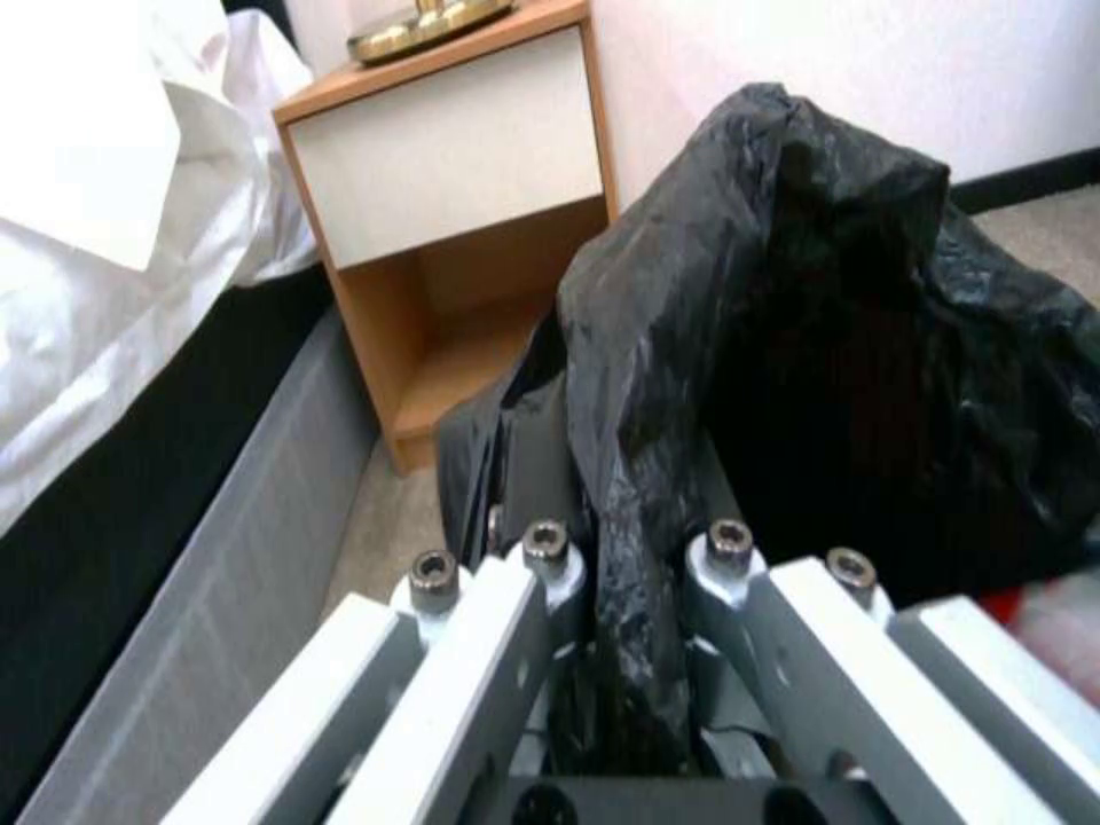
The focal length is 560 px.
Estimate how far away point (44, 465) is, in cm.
39.9
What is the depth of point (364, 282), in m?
0.84
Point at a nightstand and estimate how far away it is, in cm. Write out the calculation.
Position in the image: (453, 164)
Edge pixels: (331, 283), (613, 187)
Apparent span = sqrt((613 - 331)^2 + (283 - 187)^2) = 298 px
Real span: about 39.3 cm
Depth = focal length * real span / apparent span = 560 * 39.3 / 298 = 73.9 cm
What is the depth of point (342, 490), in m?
0.82
